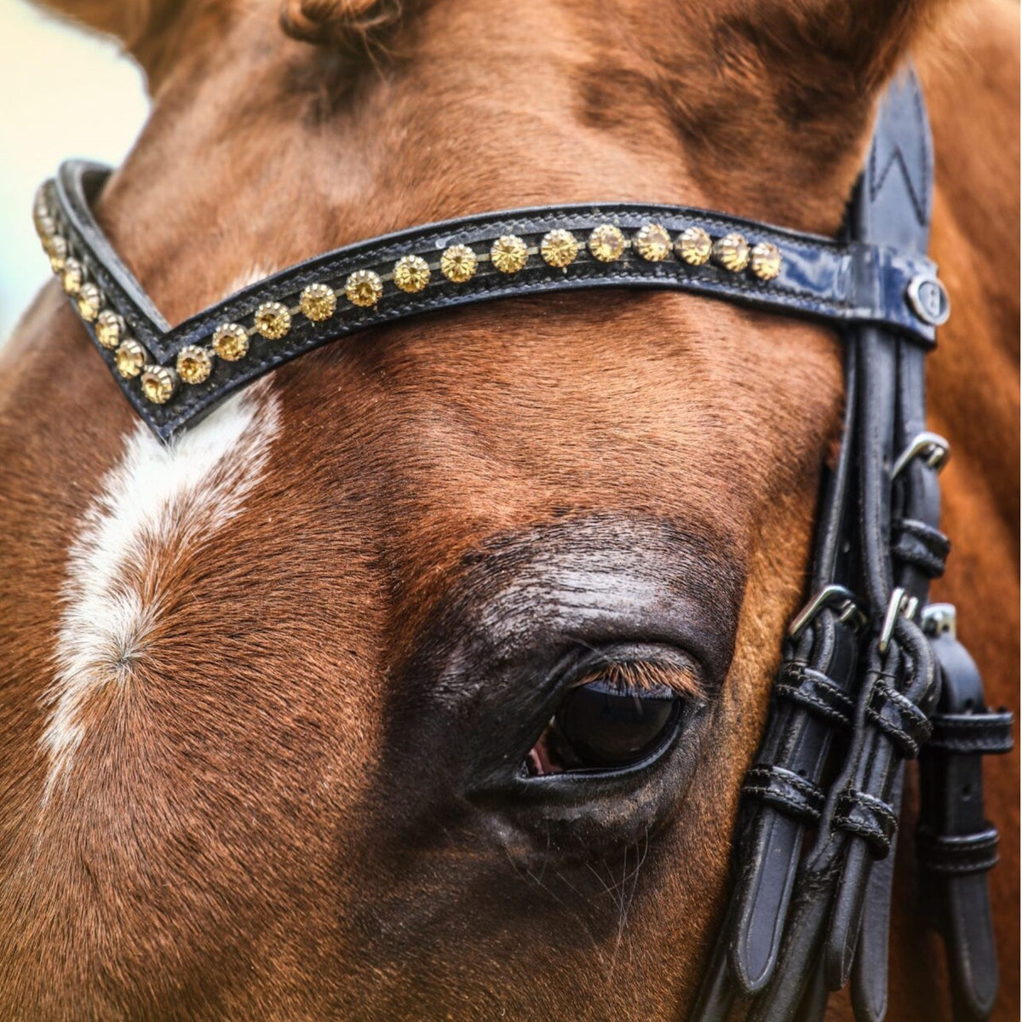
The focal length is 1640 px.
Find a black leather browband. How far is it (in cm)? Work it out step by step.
Location: (157, 357)
Endpoints: (71, 301), (930, 265)
Size in pixels = √((930 − 71)² + (301 − 265)²) = 860 px
Real size ≈ 23.5 cm
Depth = focal length × real size ÷ size in pixels = 1640 × 23.5 ÷ 860 = 44.8 cm
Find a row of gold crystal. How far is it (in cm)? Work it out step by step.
Location: (370, 286)
Endpoints: (88, 322), (773, 245)
Size in pixels = √((773 − 88)² + (322 − 245)²) = 689 px
Real size ≈ 18.5 cm
Depth = focal length × real size ÷ size in pixels = 1640 × 18.5 ÷ 689 = 44.0 cm
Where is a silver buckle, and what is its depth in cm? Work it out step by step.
Location: (829, 599)
Endpoints: (788, 625), (855, 602)
Size in pixels = √((855 − 788)² + (625 − 602)²) = 71 px
Real size ≈ 2.0 cm
Depth = focal length × real size ÷ size in pixels = 1640 × 2.0 ÷ 71 = 46.2 cm
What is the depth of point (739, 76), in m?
0.463
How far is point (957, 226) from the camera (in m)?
0.563
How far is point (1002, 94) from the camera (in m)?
0.577
